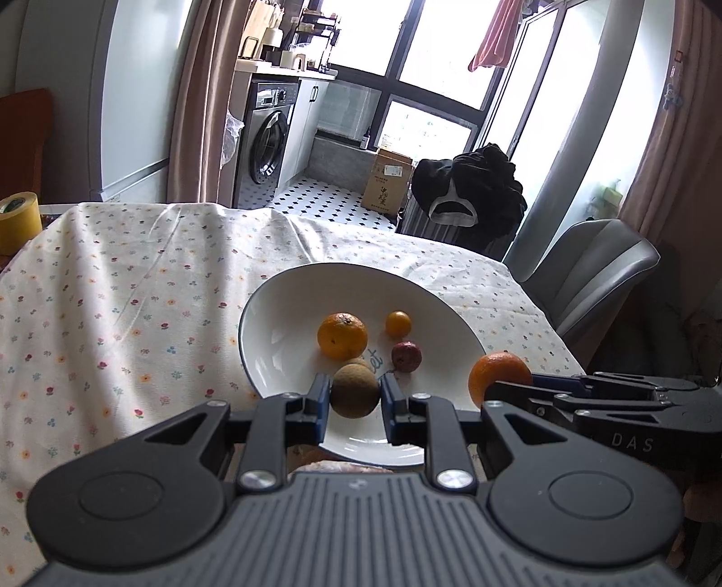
For the small dark red fruit @ x=404, y=353 versus the washing machine @ x=269, y=104 in the camera frame, the vertical direction is down.
For the small dark red fruit @ x=404, y=353 to get to the white bowl @ x=284, y=312, it must be dragged across the image to the left.
depth from camera, the small dark red fruit @ x=404, y=353 vs the washing machine @ x=269, y=104: closer
Sliding the white bowl @ x=284, y=312 over to the washing machine @ x=269, y=104 would move it in the image in this vertical direction: up.
